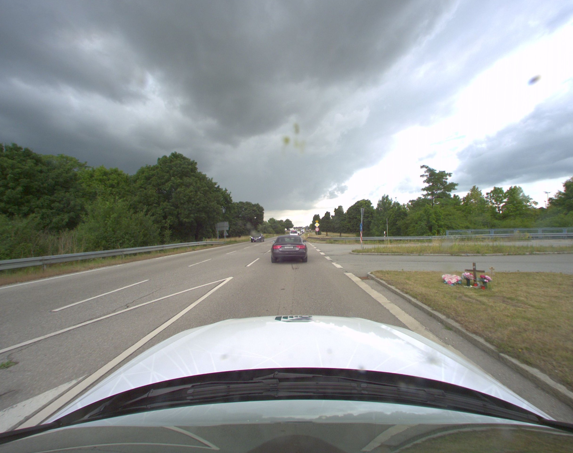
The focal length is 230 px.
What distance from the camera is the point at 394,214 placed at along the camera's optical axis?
38375mm

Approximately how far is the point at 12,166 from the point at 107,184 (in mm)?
11205

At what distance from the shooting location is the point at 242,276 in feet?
26.0

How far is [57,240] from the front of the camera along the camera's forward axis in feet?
41.4

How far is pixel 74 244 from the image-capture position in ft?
42.9

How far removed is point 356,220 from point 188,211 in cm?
3962

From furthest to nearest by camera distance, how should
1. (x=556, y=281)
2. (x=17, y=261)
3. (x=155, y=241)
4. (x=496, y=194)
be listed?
(x=496, y=194), (x=155, y=241), (x=17, y=261), (x=556, y=281)

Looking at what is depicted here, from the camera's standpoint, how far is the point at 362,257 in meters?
12.9

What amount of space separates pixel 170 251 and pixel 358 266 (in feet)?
48.0

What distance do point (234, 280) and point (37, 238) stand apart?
10.5 meters

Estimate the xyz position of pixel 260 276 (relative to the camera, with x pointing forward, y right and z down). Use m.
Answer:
(7.93, -0.90, 1.72)

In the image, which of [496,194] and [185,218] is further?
[496,194]

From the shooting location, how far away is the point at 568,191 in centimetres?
3124

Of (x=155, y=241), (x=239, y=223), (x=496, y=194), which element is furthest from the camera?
(x=239, y=223)

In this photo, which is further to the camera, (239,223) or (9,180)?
(239,223)

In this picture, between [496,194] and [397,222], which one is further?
[496,194]

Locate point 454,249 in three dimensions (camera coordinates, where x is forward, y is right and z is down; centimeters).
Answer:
(1415, 1059, 141)

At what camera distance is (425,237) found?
2306 centimetres

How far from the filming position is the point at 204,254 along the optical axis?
17.2 meters

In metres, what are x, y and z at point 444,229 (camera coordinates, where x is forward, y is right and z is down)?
(25.33, 17.76, 0.38)

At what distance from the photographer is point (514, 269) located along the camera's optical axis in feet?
27.5

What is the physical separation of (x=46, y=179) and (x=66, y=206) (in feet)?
9.46

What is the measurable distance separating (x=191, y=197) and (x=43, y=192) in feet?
40.6
